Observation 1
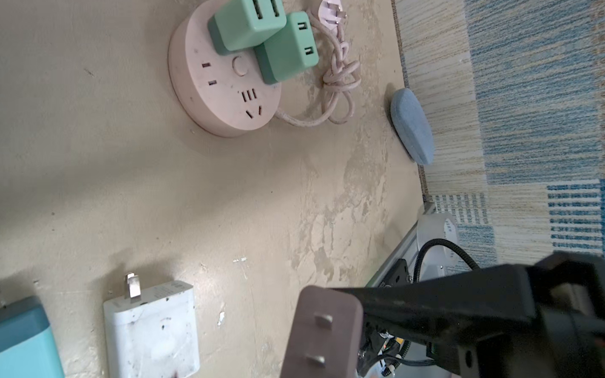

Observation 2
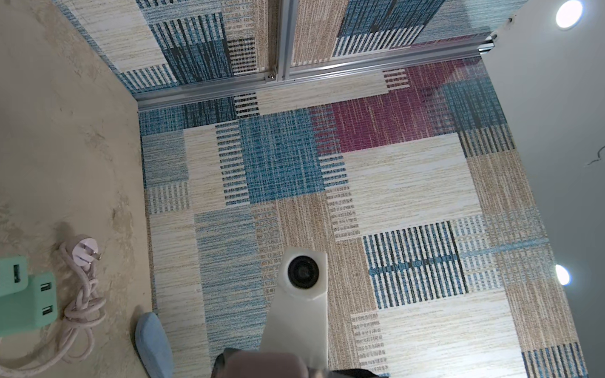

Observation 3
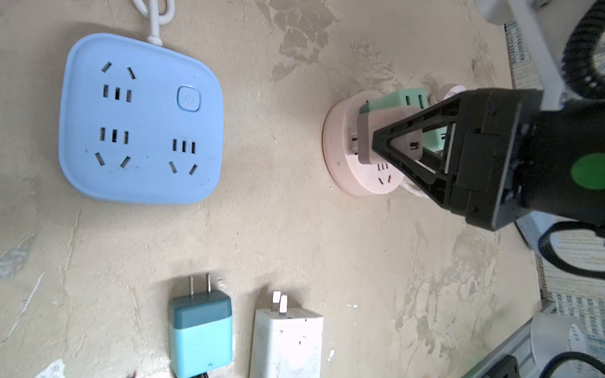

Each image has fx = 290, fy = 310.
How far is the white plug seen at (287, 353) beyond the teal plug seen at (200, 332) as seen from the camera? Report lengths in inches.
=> 1.3 inches
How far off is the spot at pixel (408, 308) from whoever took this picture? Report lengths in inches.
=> 14.2 inches
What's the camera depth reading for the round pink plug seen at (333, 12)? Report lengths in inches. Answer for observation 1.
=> 14.4 inches
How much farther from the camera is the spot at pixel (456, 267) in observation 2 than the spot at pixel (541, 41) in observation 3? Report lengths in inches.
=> 21.3 inches
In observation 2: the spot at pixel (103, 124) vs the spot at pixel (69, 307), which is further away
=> the spot at pixel (103, 124)
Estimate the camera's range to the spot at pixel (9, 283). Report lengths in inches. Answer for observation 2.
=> 7.3 inches
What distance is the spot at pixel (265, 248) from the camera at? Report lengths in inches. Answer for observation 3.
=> 9.5 inches
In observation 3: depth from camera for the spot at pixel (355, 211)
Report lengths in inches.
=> 12.1 inches
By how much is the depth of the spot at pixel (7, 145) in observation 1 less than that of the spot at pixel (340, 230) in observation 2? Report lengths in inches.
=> 21.9 inches
